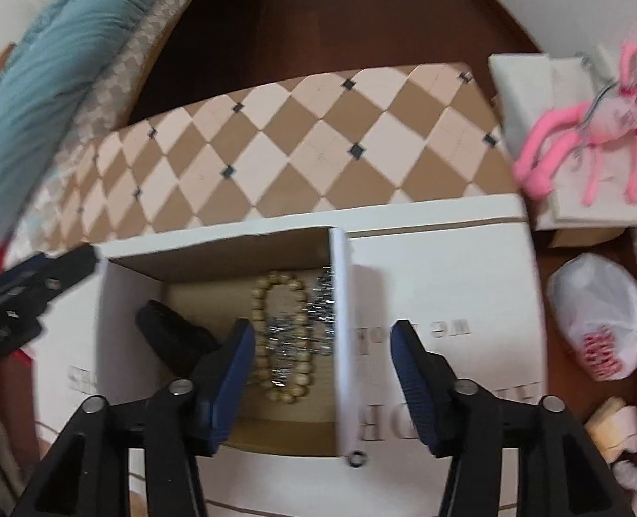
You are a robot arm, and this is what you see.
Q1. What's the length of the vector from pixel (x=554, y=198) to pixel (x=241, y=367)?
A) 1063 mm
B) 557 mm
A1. B

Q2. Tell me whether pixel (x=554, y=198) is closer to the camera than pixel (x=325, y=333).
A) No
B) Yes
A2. A

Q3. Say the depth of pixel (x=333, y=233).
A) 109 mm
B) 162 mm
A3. B

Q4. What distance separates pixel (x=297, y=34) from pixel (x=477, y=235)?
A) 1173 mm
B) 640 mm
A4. A

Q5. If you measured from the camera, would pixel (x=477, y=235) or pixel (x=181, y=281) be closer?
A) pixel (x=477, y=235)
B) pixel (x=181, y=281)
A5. A

